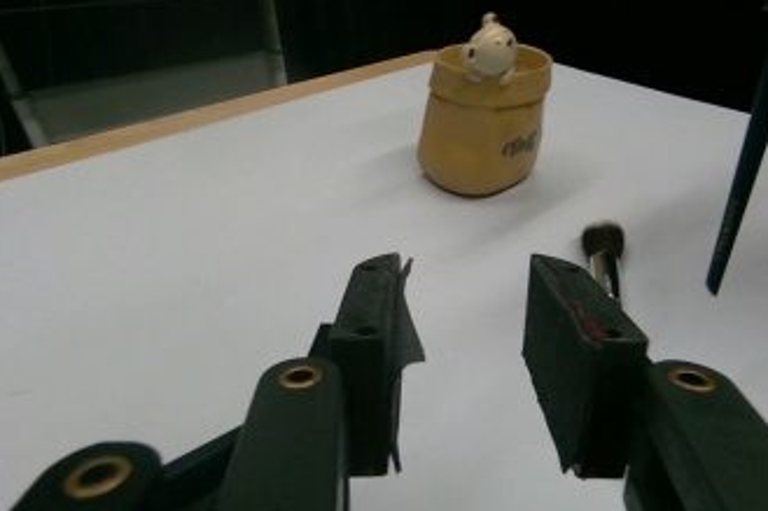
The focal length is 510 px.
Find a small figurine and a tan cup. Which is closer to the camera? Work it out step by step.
Small figurine: pixel (489, 52), depth ≈ 27.0 cm
Tan cup: pixel (482, 122), depth ≈ 30.0 cm
Depths: 27.0 < 30.0
Closer to the camera: small figurine
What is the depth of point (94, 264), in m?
0.27
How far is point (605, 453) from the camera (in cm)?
7.7
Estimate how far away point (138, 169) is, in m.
0.36
